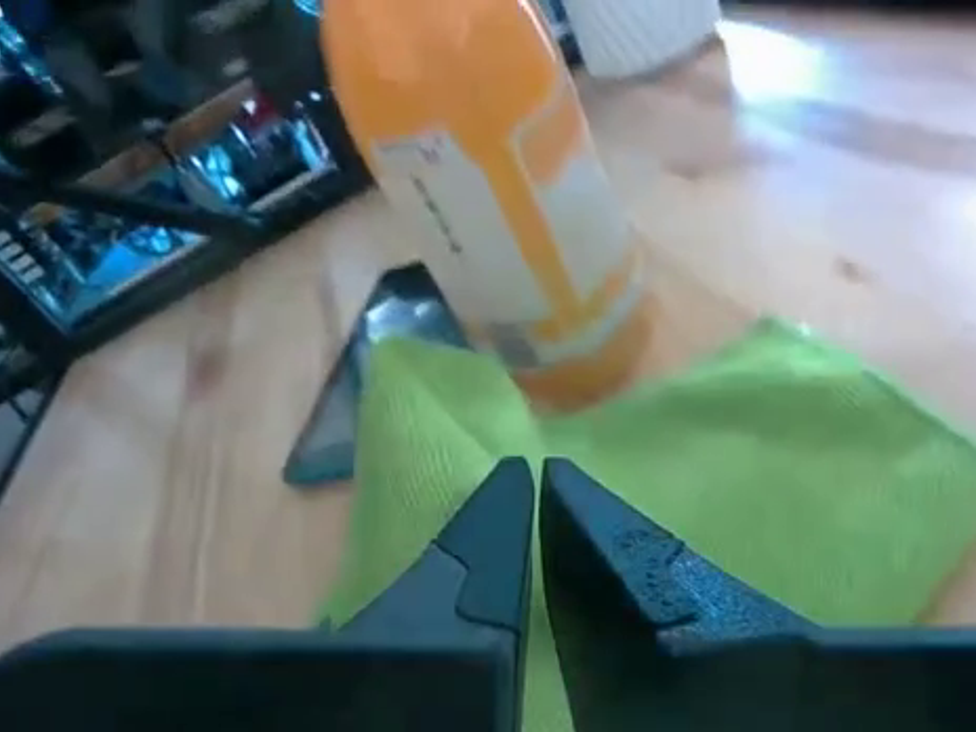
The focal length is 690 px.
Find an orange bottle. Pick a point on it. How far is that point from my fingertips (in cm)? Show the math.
Where the fingertips would meet: at (553, 496), depth ≈ 10.9 cm
Orange bottle: at (449, 72), depth ≈ 22.7 cm
Forward = object depth − fingertip depth = 22.7 − 10.9 = 11.8 cm
Right of the fingertips ≈ -2.3 cm
Down from the fingertips ≈ -12.1 cm
Total distance = √(forward² + right² + down²) = √(11.8² + (-2.3)² + (-12.1)²) = 17.1 cm
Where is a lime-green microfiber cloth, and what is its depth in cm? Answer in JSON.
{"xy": [770, 451], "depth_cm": 23.9}
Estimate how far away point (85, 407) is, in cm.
57.5
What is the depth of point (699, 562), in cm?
7.2
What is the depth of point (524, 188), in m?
0.25
